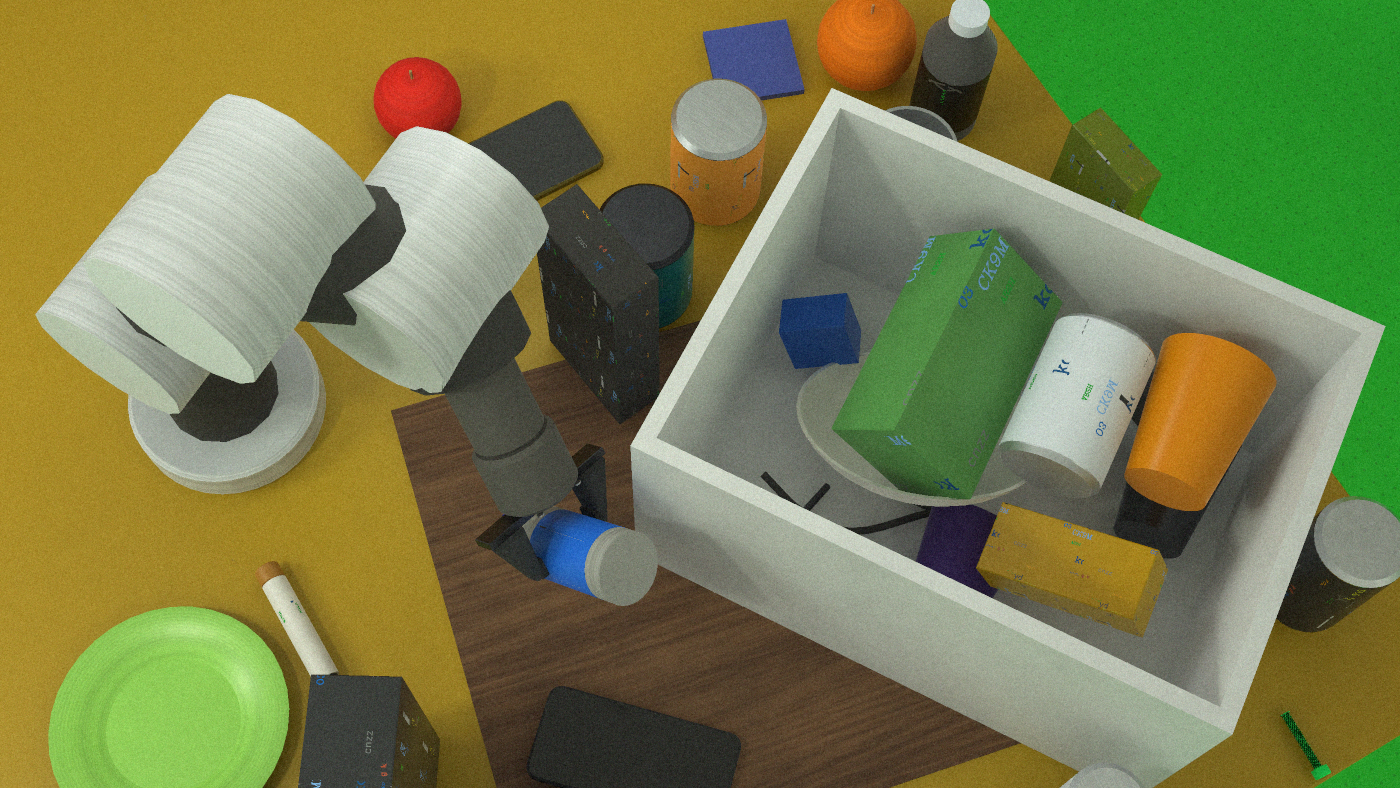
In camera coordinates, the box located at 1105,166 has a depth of 1.293 metres.
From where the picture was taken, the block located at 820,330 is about 1.239 metres away.
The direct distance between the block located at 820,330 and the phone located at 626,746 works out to 0.336 metres.
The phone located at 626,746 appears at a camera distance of 1.177 metres.
